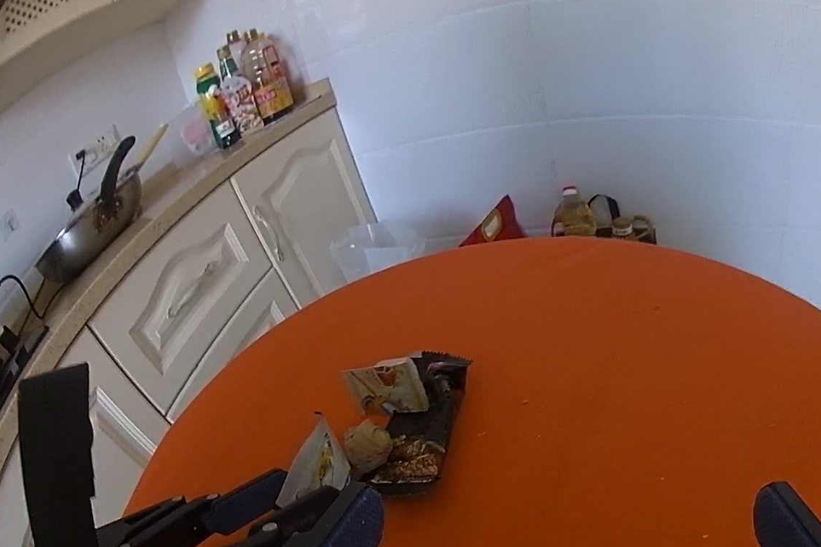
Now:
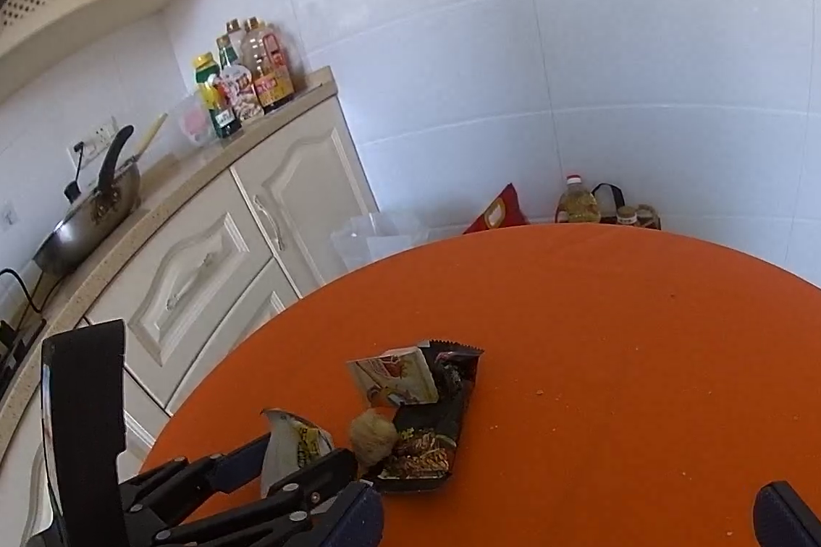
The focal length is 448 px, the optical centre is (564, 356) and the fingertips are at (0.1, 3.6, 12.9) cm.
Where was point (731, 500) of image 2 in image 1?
[709, 504]
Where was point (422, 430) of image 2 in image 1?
[413, 436]
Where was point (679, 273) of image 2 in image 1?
[661, 285]
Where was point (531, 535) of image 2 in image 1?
[515, 537]
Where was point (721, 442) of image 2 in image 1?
[699, 448]
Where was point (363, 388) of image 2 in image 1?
[358, 396]
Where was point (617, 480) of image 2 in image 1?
[598, 484]
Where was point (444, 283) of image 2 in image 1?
[434, 296]
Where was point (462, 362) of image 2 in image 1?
[451, 372]
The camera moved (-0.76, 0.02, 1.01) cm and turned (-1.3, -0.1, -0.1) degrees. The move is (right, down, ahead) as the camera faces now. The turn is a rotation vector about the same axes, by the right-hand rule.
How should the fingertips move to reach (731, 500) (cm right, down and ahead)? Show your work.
Match in image 1: (709, 504)
Lens distortion: too large to triangulate
Estimated depth ≈ 17.5 cm
Right of the camera ≈ 7.2 cm
Down from the camera ≈ 6.2 cm
From the fingertips = (right, down, depth) - fingertips = (7.2, 6.2, 17.5) - (0.1, 3.6, 12.9) = (7.1, 2.6, 4.6) cm
Would closing now pinch that exact spot? no
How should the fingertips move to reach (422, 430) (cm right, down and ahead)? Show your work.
Match in image 1: (413, 436)
Lens distortion: small
With the camera's turn undone = (413, 436) rotated by (1.3, 0.1, 0.1) degrees = (414, 425)
Shift in x = 414 - 422 = -8 px, too small to triangulate
Estimated depth ≈ 21.1 cm
Right of the camera ≈ -7.0 cm
Down from the camera ≈ 3.6 cm
From the fingertips = (right, down, depth) - fingertips = (-7.0, 3.6, 21.1) - (0.1, 3.6, 12.9) = (-7.1, 0.0, 8.2) cm
Would closing now pinch that exact spot? no
